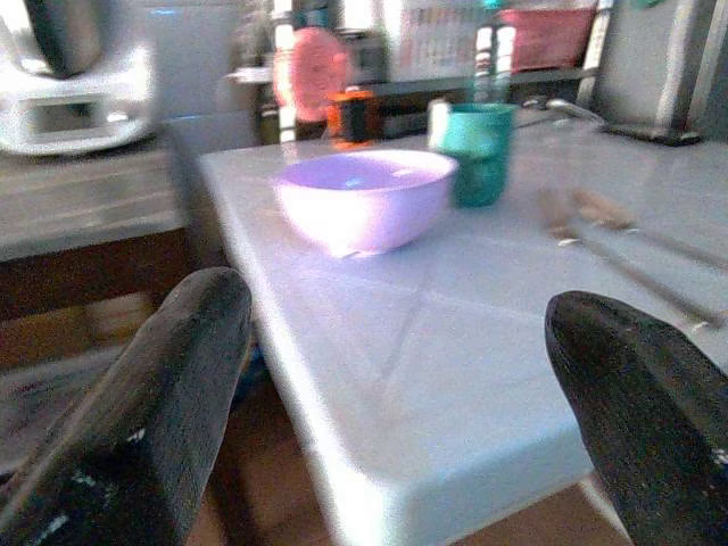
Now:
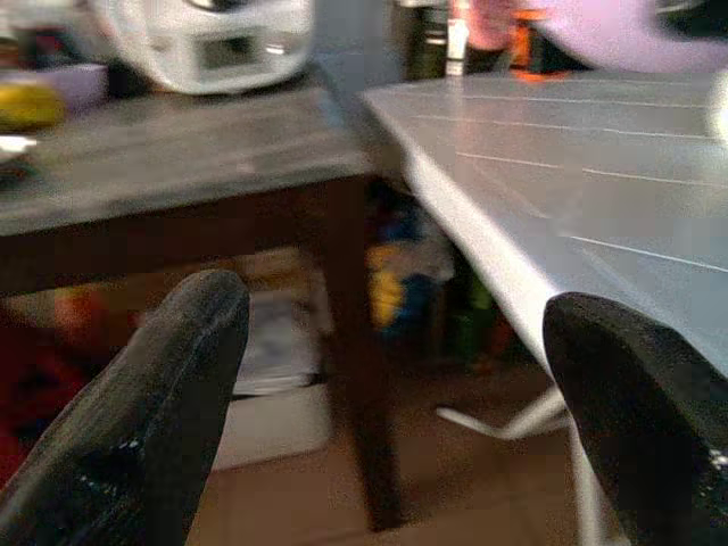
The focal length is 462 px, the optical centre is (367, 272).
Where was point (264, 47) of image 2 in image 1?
[105, 113]
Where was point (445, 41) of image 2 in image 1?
[276, 112]
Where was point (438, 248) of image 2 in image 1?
hidden
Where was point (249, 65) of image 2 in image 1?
[89, 129]
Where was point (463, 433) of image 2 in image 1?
hidden
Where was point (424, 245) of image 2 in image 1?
hidden
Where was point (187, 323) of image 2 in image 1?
on the gripper
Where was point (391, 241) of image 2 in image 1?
hidden
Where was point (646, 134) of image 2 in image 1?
hidden
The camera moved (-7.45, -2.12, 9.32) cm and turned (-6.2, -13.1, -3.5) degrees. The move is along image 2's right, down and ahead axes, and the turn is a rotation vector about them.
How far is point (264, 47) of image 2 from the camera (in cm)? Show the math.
In image 1: (105, 113)
Lens distortion: small
With the camera's turn undone = (105, 113) rotated by (6.2, 13.1, 3.5) degrees = (233, 61)
Parallax in x = 233 - 264 = -31 px
Pixels from centre = 233 - 367 = -134 px
Depth = (focal length * move right - pixels from centre * move ahead) / parallax = (462 * (-7.45) - (-134) * 9.32) / (-31) = (-3441.9 - (-1248.88)) / (-31) = -2193.02 / (-31) = 70.7 cm
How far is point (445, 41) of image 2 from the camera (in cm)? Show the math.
In image 1: (276, 112)
Lens distortion: small
With the camera's turn undone = (276, 112) rotated by (6.2, 13.1, 3.5) degrees = (393, 54)
Parallax in x = 393 - 445 = -52 px
Pixels from centre = 393 - 367 = 26 px
Depth = (focal length * move right - pixels from centre * move ahead) / parallax = (462 * (-7.45) - 26 * 9.32) / (-52) = (-3441.9 - 242.32) / (-52) = -3684.22 / (-52) = 70.9 cm
